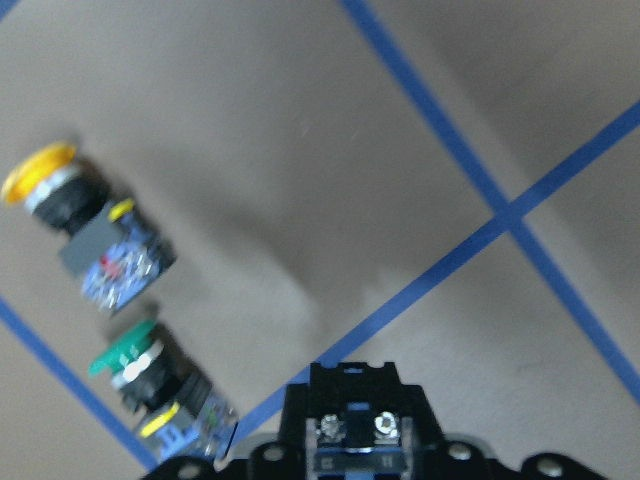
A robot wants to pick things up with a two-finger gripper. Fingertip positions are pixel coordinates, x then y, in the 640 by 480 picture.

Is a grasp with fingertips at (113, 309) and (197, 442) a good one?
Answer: Yes

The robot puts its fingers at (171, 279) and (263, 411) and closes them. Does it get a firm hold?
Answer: No

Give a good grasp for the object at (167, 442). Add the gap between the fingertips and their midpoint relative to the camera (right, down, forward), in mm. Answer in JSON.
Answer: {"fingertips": [[94, 351], [250, 400]], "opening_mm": 86, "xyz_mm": [-81, 73, 246]}

